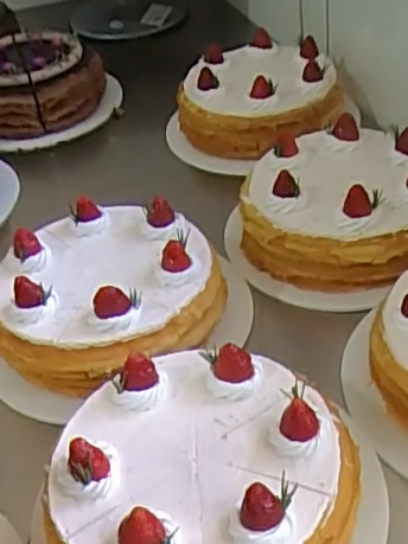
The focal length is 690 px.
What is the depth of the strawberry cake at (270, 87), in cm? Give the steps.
Edges: (176, 96), (344, 96)
Real span ≈ 18.1 cm
Apparent span = 344 - 176 = 168 px
Depth = focal length · real span / apparent span = 690 · 18.1 / 168 = 74.3 cm
